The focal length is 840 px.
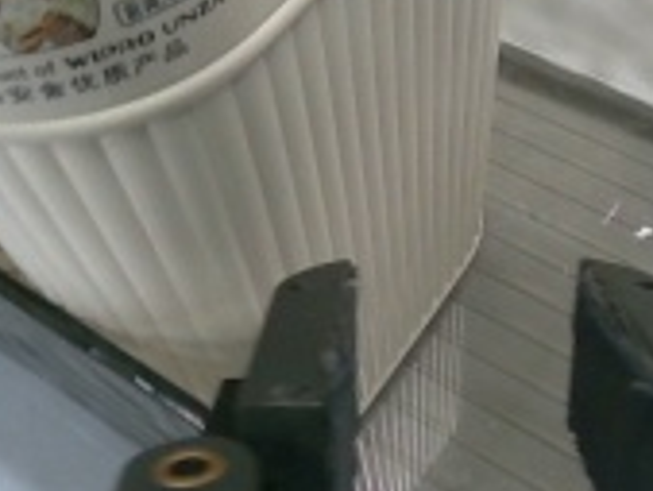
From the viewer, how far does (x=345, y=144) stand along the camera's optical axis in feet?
0.34

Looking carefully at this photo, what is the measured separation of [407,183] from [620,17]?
4.24 inches

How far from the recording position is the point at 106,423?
0.632ft

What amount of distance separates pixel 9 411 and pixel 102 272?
0.11 meters

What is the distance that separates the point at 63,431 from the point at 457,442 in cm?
8.9

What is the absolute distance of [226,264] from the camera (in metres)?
0.09

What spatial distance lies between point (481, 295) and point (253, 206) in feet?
0.39

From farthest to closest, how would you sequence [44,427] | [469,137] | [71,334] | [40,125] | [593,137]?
[593,137], [44,427], [469,137], [71,334], [40,125]

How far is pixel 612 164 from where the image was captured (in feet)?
0.71

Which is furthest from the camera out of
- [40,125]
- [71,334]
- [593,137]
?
[593,137]

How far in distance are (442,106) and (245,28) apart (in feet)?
0.20

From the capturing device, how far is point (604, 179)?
0.21 metres

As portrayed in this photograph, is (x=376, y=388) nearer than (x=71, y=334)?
No

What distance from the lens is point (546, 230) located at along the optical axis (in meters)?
0.21

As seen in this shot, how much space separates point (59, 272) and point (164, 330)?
1.6 cm

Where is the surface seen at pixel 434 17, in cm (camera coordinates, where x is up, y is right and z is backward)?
(3.4, 1.6, -12.6)

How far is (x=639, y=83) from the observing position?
0.22 m

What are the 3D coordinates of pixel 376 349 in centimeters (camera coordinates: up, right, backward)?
(-2.1, 1.0, -17.0)

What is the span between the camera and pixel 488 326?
19.4 centimetres

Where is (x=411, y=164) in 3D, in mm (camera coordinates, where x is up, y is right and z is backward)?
(13, 14, -135)

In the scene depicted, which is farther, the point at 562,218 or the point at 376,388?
the point at 562,218

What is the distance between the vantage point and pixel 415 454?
0.18 metres

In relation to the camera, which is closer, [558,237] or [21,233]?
[21,233]
